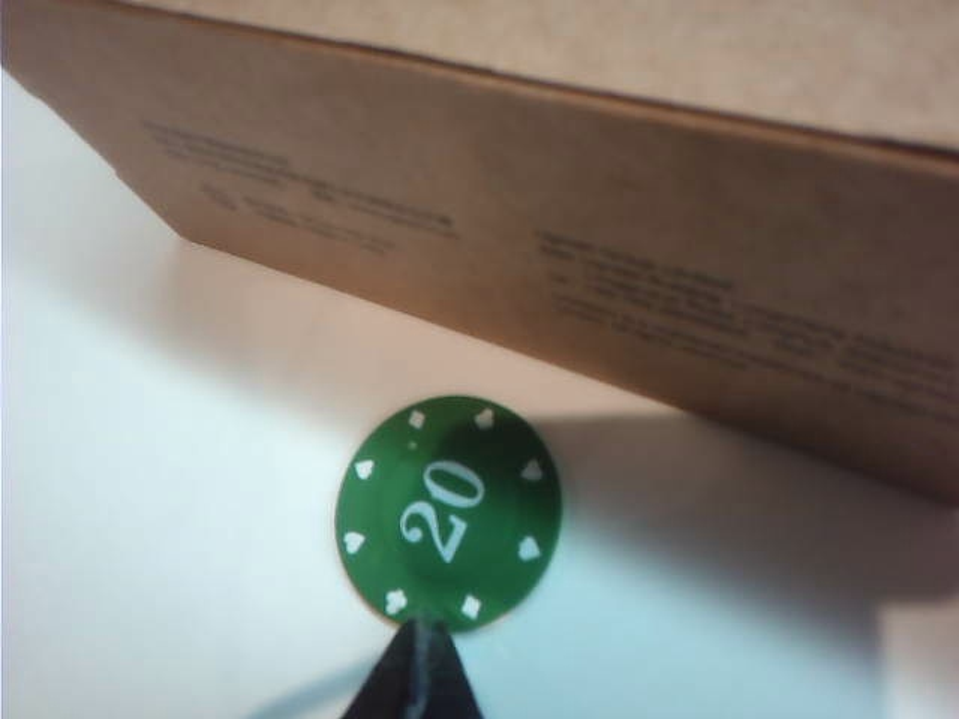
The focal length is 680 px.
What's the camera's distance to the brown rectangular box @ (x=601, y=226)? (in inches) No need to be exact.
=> That's 3 in.
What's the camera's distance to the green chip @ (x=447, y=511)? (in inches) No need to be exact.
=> That's 4 in.
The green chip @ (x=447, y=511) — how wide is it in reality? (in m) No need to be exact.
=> 0.04 m, roughly.
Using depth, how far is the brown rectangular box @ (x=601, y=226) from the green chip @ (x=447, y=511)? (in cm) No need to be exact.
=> 6 cm or so.
